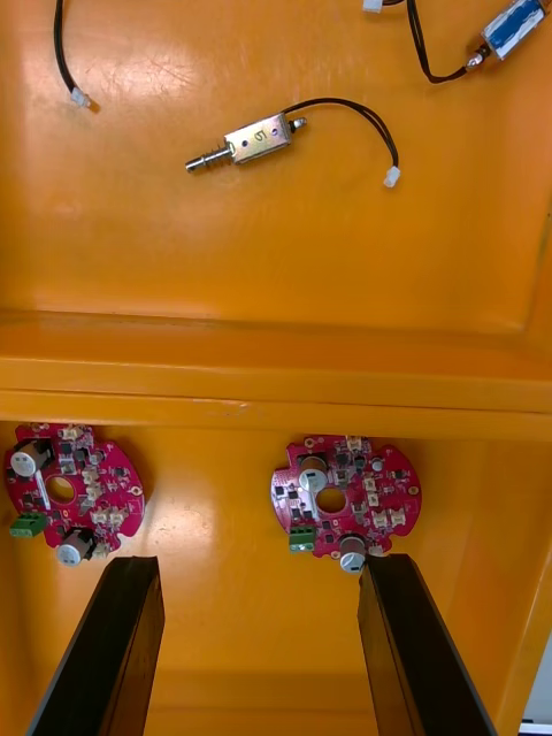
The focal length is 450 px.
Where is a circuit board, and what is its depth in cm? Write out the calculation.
Position in the image: (324, 491)
Edge pixels: (271, 497), (421, 497)
Size in the image = 421 - 271 = 150 px
Actual size ≈ 9.1 cm
Depth = focal length * actual size / size in the image = 450 * 9.1 / 150 = 27.3 cm
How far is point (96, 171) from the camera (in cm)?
22.8
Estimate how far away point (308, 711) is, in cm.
34.7
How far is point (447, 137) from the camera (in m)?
0.225
